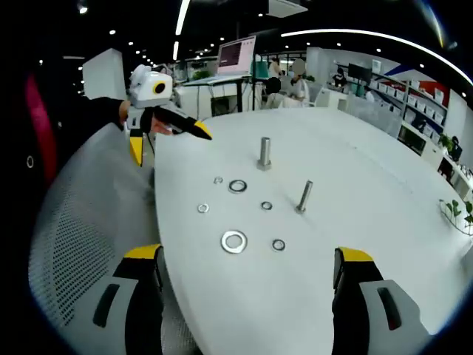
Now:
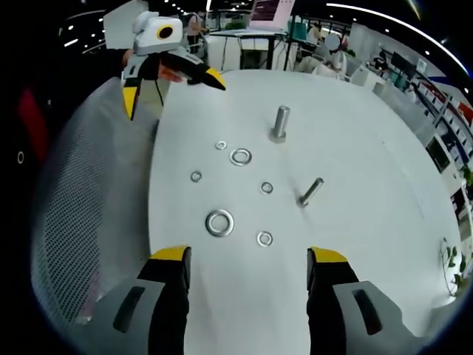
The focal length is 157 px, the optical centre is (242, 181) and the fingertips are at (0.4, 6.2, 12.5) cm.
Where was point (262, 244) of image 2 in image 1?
[276, 250]
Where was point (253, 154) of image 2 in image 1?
[247, 182]
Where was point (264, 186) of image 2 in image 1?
[263, 204]
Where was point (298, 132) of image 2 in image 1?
[281, 158]
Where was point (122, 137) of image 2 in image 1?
[123, 184]
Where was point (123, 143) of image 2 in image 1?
[125, 189]
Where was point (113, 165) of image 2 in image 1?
[118, 207]
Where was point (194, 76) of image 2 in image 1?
[183, 129]
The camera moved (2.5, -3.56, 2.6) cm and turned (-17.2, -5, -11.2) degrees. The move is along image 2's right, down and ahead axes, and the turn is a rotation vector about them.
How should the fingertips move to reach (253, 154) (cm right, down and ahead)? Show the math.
Match in image 1: (247, 182)
Lens distortion: small
With the camera's turn undone = (247, 182) rotated by (17.2, 5, 11.2) degrees = (266, 136)
Shift in y = 136 - 154 = -18 px
Pixels from centre = 136 - 181 = -45 px
Depth = (focal length * move down - pixels from centre * move ahead) / shift = (157 * (-3.56) - (-45) * 2.6) / (-18) = (-558.92 - (-117)) / (-18) = -441.92 / (-18) = 24.6 cm
Right of the camera = (x - centre x) * depth / focal length = (253 - 242) * 24.6 / 157 = 1.7 cm
Down from the camera = (y - centre y) * depth / focal length = (154 - 181) * 24.6 / 157 = -4.2 cm
From the fingertips = (right, down, depth) - fingertips = (1.7, -4.2, 24.6) - (0.4, 6.2, 12.5) = (1.3, -10.4, 12.1) cm
Is that point where the fingertips would close? no
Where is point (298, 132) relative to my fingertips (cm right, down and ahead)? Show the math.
Match in image 1: (281, 158)
Lens distortion: too large to triangulate
Estimated depth ~ 29.5 cm
Right of the camera ~ 11.4 cm
Down from the camera ~ -10.0 cm
From the fingertips = (right, down, depth) - fingertips = (11.4, -10.0, 29.5) - (0.4, 6.2, 12.5) = (11.0, -16.2, 17.0) cm
Is that point where the fingertips would close? no
